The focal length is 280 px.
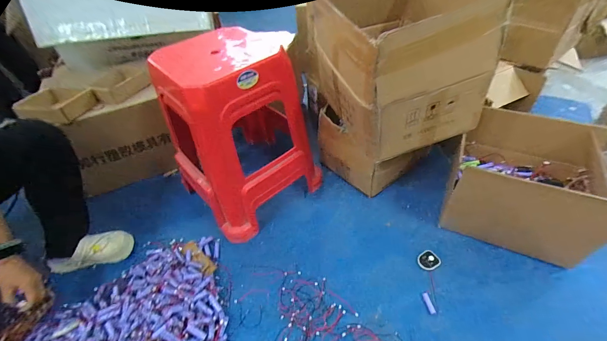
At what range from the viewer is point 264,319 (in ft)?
2.40

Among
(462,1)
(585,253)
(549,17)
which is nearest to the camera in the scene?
(585,253)

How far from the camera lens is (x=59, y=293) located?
2.600 feet

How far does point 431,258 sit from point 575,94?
125.7 cm

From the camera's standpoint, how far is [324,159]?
1083 mm

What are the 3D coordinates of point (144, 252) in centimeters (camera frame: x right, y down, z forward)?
(-49.2, 25.4, 88.3)

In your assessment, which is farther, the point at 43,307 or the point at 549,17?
the point at 549,17

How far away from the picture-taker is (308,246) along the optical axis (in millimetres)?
877

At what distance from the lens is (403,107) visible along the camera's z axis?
66.4cm

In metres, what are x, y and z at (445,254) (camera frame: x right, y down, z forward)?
(0.405, 0.239, 0.812)

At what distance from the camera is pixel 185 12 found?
109.6cm

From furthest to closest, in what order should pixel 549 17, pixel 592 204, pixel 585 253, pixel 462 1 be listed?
pixel 549 17 → pixel 462 1 → pixel 585 253 → pixel 592 204

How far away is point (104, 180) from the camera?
100.1 cm

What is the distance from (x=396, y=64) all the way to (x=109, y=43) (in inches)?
41.42

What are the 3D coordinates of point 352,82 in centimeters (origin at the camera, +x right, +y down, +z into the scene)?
(11.7, -20.9, 67.5)

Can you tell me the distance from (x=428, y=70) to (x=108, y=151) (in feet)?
3.54

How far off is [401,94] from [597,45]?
1.47 m

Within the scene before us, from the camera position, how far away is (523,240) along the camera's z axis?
0.78m

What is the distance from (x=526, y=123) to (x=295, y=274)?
0.84 m

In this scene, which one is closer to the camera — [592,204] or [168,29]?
[592,204]

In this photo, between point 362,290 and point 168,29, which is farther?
point 168,29

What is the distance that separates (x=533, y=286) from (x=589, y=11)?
40.97 inches

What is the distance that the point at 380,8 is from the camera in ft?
3.01
